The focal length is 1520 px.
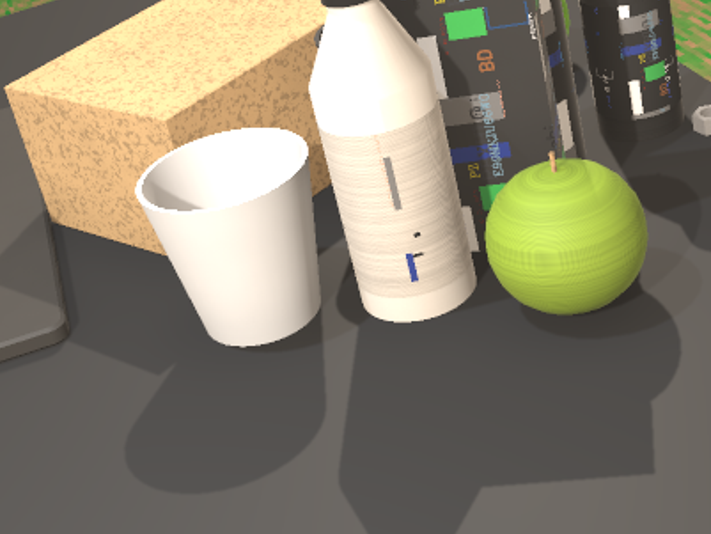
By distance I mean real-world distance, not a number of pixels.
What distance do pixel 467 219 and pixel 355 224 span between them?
0.08m

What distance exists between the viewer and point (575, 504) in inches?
25.09

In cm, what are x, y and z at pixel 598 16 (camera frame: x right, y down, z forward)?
(14.0, -14.4, 86.9)

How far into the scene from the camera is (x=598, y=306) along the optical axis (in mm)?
741

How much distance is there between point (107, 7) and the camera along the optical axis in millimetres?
1337

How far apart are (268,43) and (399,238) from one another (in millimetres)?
196

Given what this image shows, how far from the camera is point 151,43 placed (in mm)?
943

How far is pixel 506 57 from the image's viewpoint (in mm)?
770

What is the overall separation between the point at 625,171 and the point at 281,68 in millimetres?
209

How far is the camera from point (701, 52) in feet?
8.78

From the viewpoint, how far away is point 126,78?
89.9cm

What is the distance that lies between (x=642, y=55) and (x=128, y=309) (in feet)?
1.08

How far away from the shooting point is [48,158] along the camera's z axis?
3.092 feet

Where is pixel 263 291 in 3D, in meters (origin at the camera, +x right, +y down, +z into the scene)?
(-0.047, 0.013, 0.778)

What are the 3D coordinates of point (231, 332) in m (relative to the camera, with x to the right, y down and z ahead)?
(-0.065, 0.034, 0.797)

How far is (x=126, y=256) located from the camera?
0.92 meters
